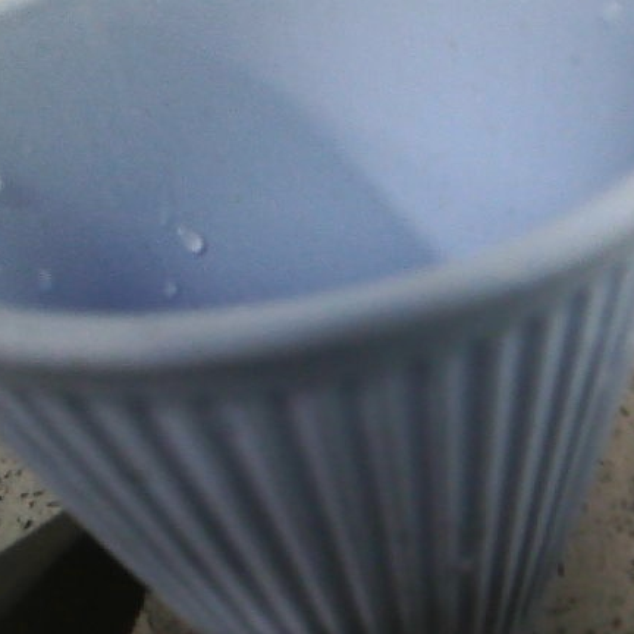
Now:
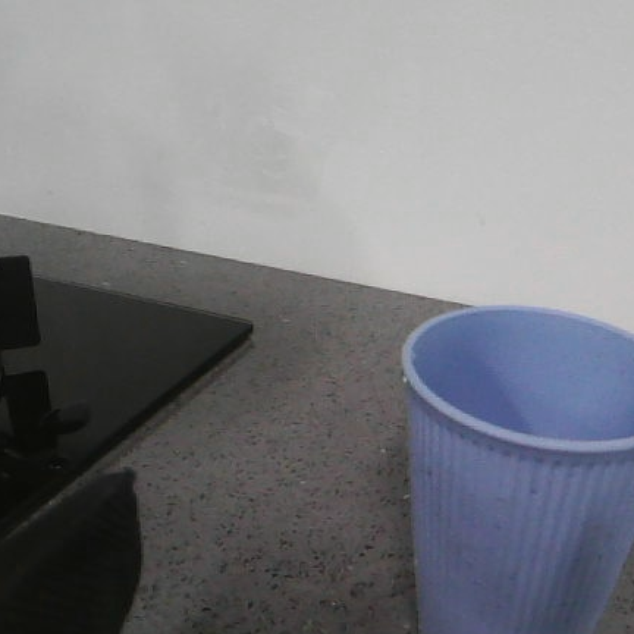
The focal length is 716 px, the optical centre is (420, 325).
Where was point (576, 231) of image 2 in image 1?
out of view
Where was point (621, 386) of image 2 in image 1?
[574, 96]
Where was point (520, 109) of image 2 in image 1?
out of view
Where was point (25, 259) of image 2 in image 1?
out of view
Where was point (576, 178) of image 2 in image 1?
out of view
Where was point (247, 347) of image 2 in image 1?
hidden
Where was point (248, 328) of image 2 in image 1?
hidden
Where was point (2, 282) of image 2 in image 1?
out of view
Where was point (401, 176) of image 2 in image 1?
out of view
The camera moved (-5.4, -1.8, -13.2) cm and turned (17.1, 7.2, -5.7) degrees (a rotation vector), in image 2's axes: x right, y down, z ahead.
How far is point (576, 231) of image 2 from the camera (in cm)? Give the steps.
Match in image 1: out of view, so can't triangulate
Depth by eye ≈ 46.9 cm
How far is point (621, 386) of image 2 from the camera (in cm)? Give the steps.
Match in image 1: (574, 96)
Lens distortion: small
Corrected for the turn = (574, 96) rotated by (-17.1, -7.2, 5.7) degrees = (487, 330)
Shift in x = 487 - 621 = -134 px
Pixels from centre = 487 - 420 = 67 px
Depth = (focal length * move right - pixels from centre * move ahead) / shift = (716 * (-5.4) - 67 * (-13.2)) / (-134) = (-3866.4 - (-884.4)) / (-134) = -2982 / (-134) = 22.3 cm
